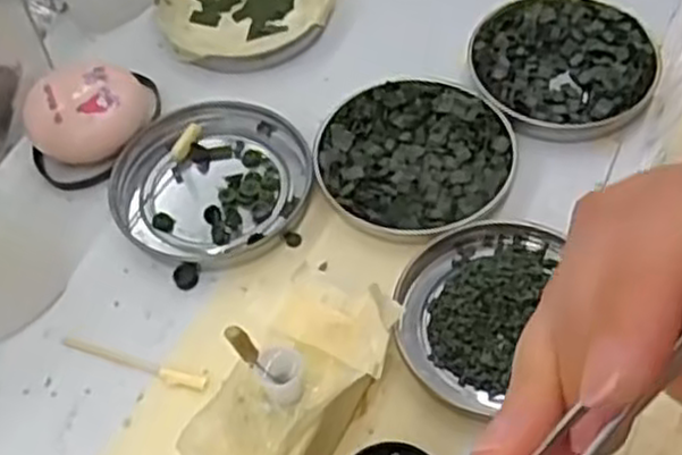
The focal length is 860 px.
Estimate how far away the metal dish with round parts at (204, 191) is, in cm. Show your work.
Opposite edges: (107, 184), (314, 184)
Actual size ≈ 8.3 cm
Apparent size = 314 - 107 = 207 px
Distance = focal length × actual size / apparent size = 860 × 8.3 / 207 = 34.5 cm
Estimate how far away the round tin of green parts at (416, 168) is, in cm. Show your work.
Opposite edges: (314, 158), (516, 158)
Actual size ≈ 8.2 cm
Apparent size = 516 - 314 = 202 px
Distance = focal length × actual size / apparent size = 860 × 8.2 / 202 = 34.9 cm
